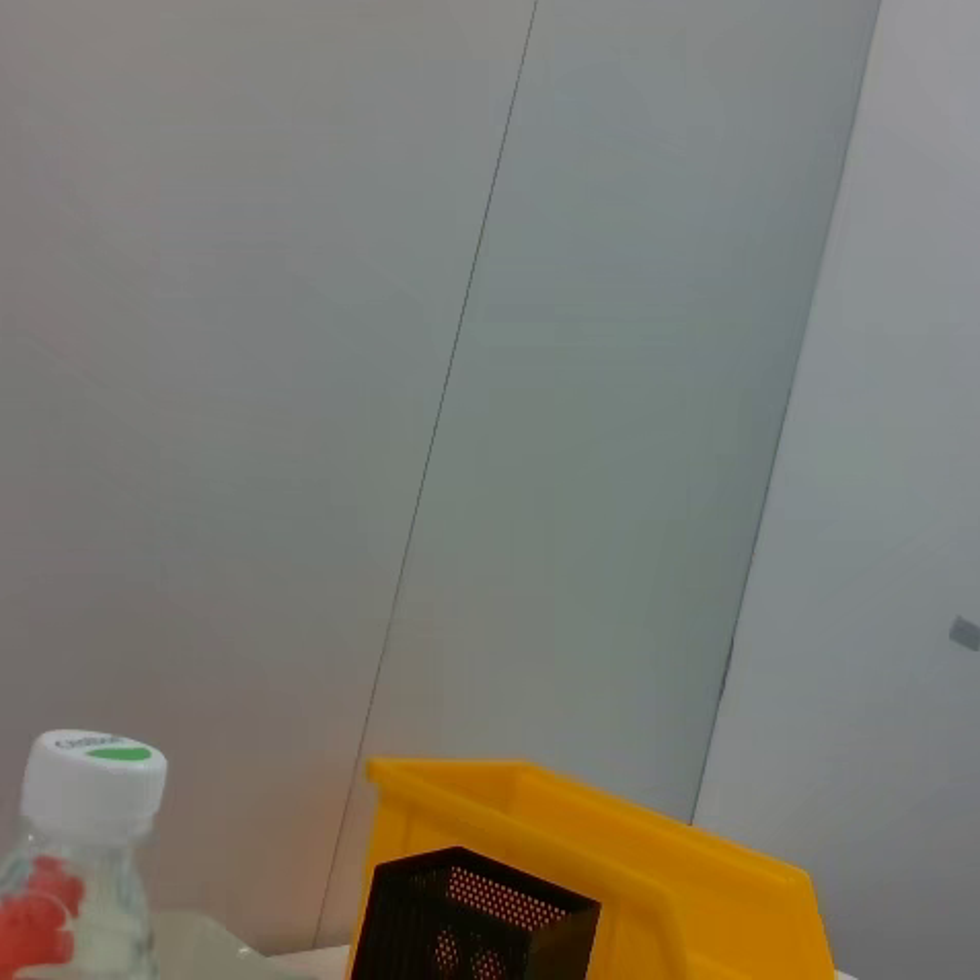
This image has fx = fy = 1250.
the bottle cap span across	0.031 metres
